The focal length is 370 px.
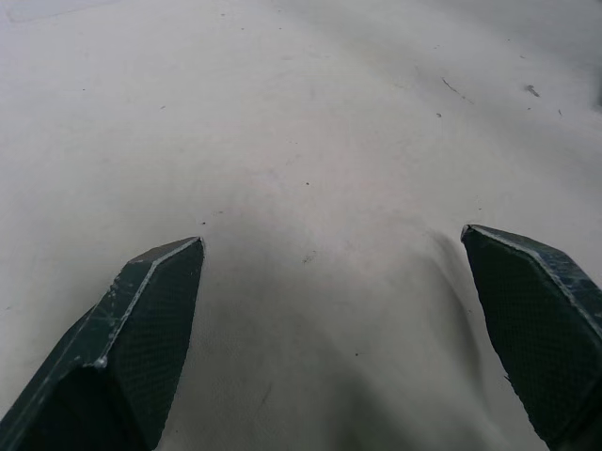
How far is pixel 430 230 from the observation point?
0.115 meters

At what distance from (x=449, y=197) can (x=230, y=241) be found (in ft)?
0.240

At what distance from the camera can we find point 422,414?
85 mm

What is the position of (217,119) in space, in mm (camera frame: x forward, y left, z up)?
(143, 32, 41)

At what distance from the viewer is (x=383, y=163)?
5.26 inches

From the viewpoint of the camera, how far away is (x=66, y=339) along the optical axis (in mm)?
61

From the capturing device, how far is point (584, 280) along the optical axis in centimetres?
6.5

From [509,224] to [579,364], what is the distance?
66 millimetres

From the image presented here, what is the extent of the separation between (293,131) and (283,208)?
3.8cm

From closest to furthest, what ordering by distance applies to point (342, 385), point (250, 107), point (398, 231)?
point (342, 385), point (398, 231), point (250, 107)

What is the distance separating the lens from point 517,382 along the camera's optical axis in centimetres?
7.5

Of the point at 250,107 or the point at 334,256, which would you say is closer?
the point at 334,256

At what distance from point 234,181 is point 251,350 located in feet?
0.188

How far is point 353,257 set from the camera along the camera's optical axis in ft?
0.358

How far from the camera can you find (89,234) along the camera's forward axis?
0.111 meters

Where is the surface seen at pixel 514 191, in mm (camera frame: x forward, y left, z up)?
(127, -74, 12)

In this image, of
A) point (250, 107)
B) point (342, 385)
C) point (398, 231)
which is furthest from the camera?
point (250, 107)

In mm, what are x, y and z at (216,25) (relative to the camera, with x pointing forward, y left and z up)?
(187, 43, 102)

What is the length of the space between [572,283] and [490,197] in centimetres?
6.6

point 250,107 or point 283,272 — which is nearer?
point 283,272

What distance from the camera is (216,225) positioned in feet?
0.379

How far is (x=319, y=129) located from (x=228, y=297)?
7.6 cm
